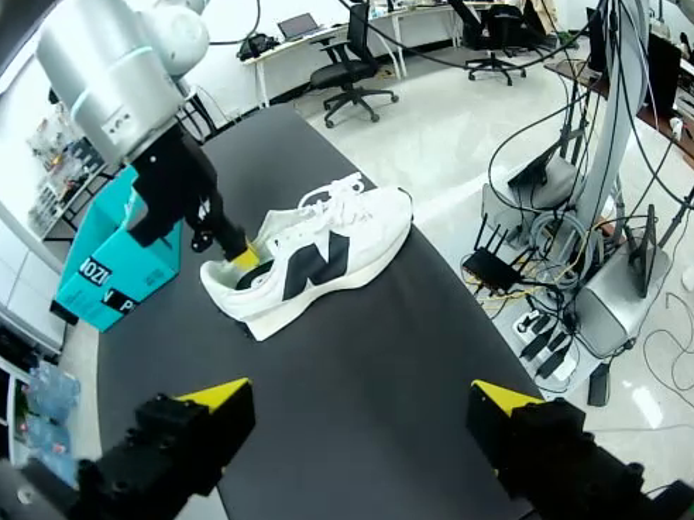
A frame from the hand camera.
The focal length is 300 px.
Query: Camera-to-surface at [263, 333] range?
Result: approximately 14.9 in
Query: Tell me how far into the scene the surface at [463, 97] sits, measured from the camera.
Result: approximately 84.0 in
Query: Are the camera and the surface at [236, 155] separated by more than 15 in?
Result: yes
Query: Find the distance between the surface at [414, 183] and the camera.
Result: approximately 64.1 in
